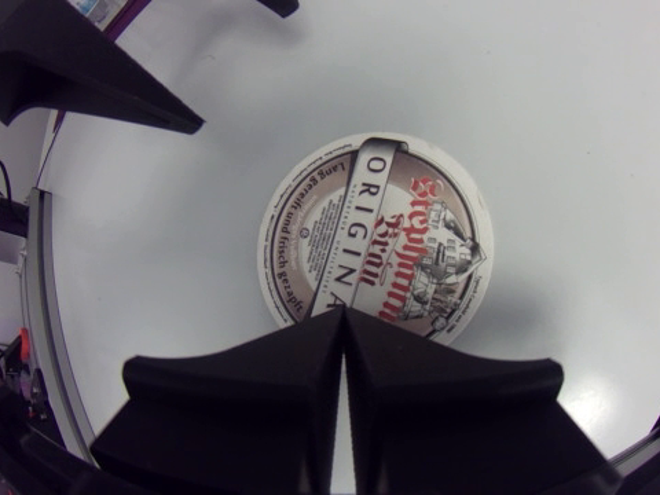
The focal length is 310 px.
How far from the camera would you say the coaster at pixel (374, 248) is? Give it in mm. -> Approximately 122 mm
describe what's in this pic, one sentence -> A round beer coaster with red lettering and a silver band lies on a white surface, with black gripper fingers in front of it and another dark pointed part at the upper left.
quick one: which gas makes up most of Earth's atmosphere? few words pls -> Nitrogen, about 78%
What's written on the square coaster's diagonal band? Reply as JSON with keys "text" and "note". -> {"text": "ORIGINA, with the rest hidden by the gripper", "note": "the coaster is round, not square"}
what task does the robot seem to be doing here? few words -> Probably reaching to pick up a coaster
